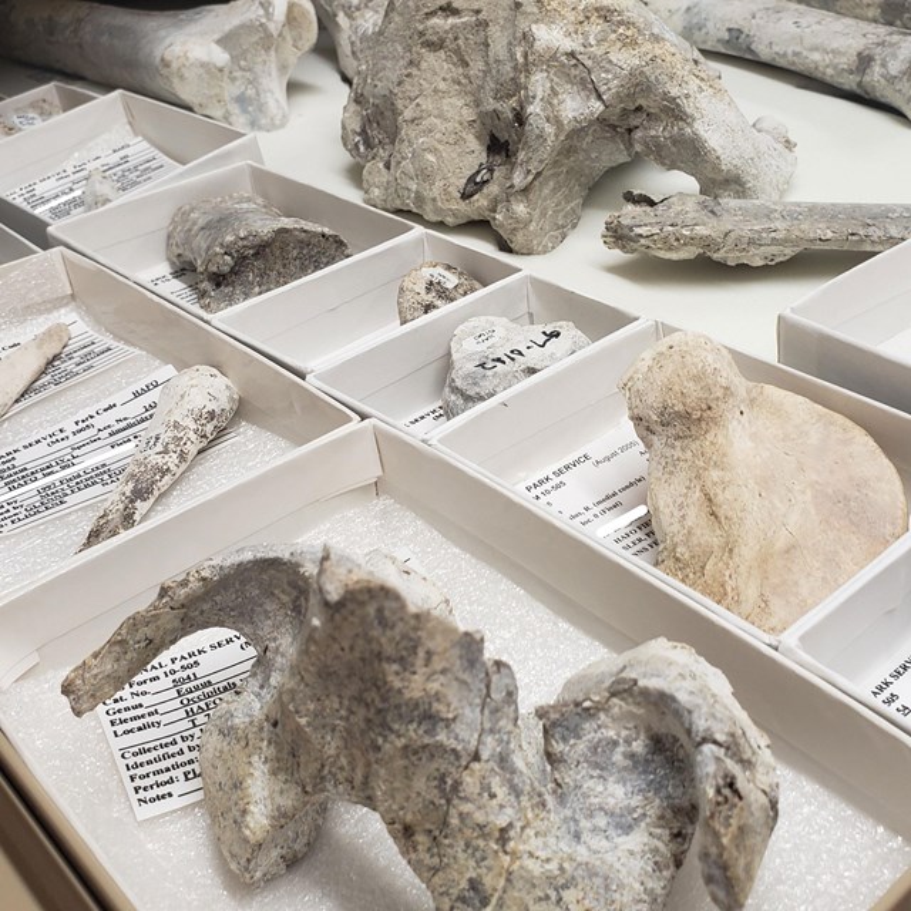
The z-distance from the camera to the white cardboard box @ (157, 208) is 27 in.
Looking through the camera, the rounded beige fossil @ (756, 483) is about 18 in away.
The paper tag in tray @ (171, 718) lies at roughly 18 in from the camera.
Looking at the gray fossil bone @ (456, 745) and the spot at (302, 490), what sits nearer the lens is the gray fossil bone @ (456, 745).
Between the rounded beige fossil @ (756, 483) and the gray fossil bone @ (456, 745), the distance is 5 in.
